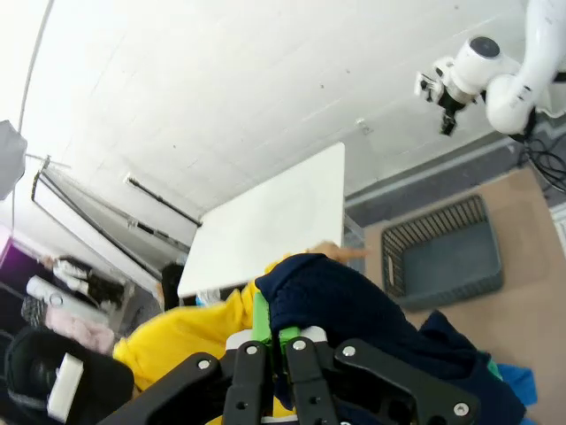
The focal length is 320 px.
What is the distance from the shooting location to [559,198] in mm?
1288

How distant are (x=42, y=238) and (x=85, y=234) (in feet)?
8.15

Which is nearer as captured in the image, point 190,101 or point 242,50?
point 242,50

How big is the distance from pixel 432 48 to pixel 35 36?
101.60 inches

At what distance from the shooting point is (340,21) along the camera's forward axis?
1.38 m

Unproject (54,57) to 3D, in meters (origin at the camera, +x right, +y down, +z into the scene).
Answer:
(-1.637, -1.129, 1.667)

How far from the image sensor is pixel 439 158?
198.6 centimetres

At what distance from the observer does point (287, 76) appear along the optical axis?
1705 mm

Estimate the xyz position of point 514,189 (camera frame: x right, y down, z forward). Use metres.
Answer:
(0.655, -0.073, 0.738)

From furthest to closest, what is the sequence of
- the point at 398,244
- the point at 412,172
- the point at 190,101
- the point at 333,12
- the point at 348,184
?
the point at 348,184 → the point at 412,172 → the point at 190,101 → the point at 333,12 → the point at 398,244

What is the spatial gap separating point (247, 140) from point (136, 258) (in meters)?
2.29

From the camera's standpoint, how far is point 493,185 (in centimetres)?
79.3

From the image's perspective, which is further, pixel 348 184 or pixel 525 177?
pixel 348 184

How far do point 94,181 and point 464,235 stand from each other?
3.21 metres

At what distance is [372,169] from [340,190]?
1.04m

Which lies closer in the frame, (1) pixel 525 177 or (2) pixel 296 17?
(1) pixel 525 177

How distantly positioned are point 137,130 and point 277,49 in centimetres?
128.3

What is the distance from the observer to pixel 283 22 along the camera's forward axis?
143.4 centimetres

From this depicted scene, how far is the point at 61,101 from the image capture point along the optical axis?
202.4 centimetres

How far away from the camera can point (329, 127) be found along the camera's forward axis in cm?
197.2

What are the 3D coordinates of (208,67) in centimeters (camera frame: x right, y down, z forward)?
(-44.0, -86.7, 171.8)

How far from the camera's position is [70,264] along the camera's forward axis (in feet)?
17.13

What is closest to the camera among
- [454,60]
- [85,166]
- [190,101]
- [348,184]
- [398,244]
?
[454,60]
